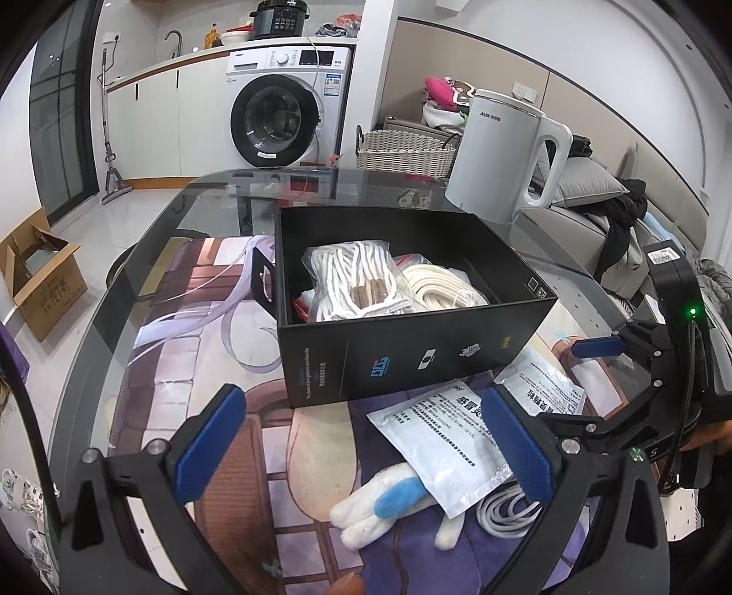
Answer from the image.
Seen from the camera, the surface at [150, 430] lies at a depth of 12.4 cm.
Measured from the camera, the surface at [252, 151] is 114.2 cm away.
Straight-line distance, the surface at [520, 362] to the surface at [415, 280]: 11.6 cm.
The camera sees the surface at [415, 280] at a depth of 21.0 cm.
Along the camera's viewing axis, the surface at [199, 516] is 9.7 cm out.
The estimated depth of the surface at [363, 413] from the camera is 16.4 cm.
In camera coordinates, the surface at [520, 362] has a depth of 21.0 cm.
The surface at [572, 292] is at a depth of 32.5 cm.
